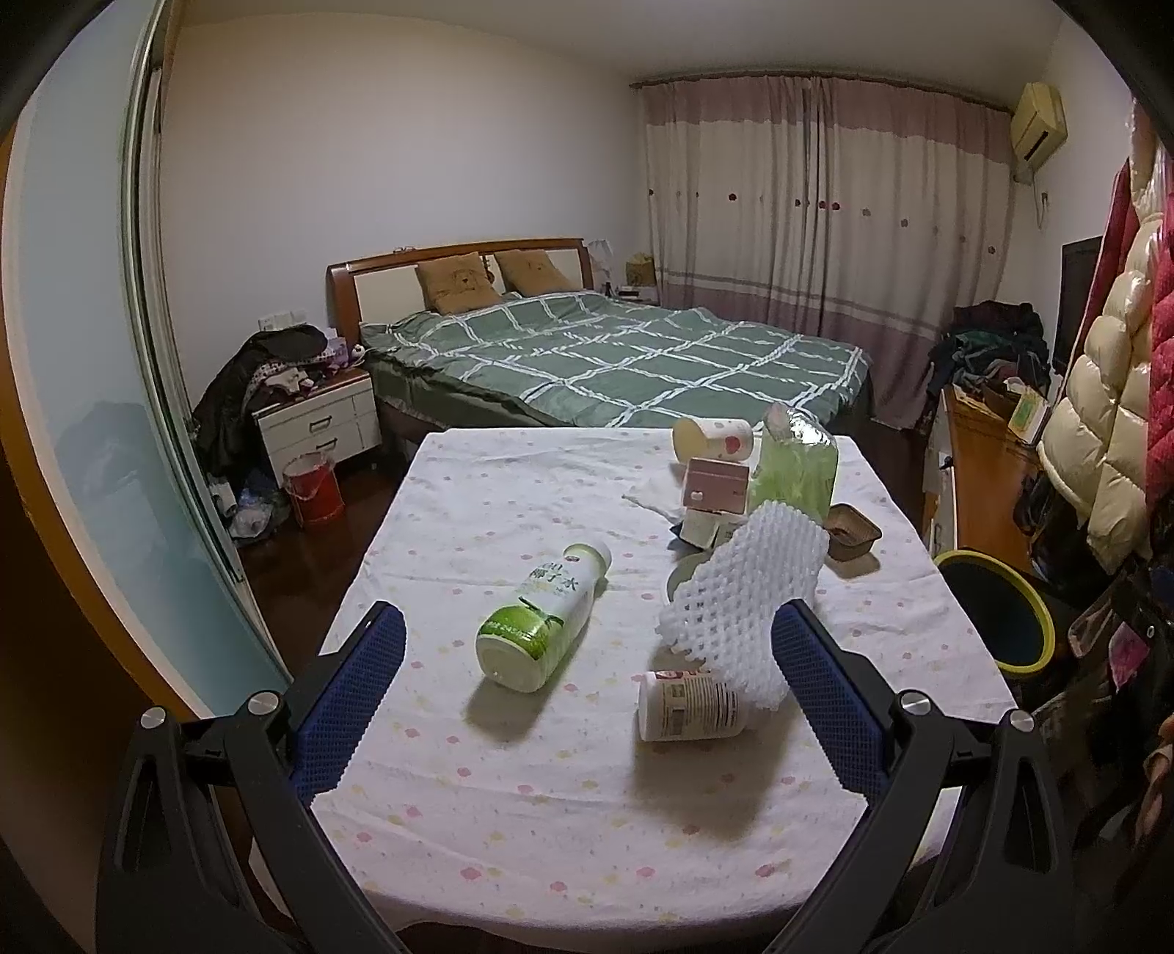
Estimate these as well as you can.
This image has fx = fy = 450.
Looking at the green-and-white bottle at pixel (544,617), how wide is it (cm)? 5.9
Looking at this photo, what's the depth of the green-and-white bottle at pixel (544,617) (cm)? 29.9
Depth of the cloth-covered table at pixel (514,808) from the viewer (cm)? 22.2
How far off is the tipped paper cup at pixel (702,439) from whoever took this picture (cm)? 51.8
